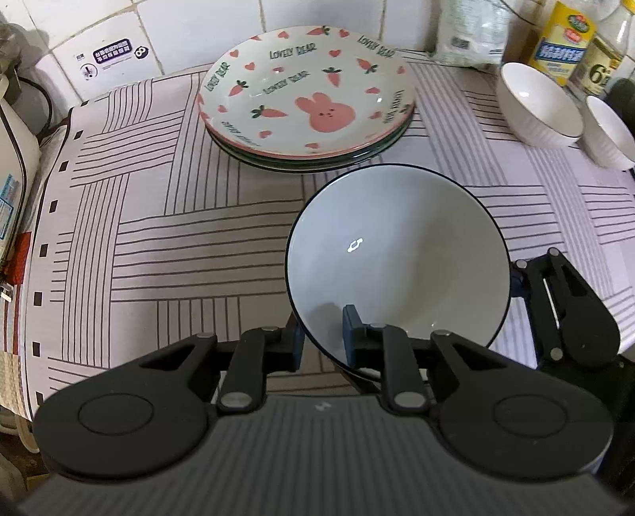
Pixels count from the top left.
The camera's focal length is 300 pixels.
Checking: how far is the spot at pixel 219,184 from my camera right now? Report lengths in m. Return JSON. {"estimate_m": 0.242}
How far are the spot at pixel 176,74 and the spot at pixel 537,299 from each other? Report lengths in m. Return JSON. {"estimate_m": 0.436}
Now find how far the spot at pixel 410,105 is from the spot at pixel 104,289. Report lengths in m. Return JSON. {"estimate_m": 0.304}
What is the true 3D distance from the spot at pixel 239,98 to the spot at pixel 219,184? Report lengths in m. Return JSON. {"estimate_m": 0.089}
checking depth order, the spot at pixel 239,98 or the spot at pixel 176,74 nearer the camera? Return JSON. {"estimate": "spot at pixel 239,98"}
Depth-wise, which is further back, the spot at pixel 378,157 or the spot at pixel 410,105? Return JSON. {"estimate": "spot at pixel 378,157"}
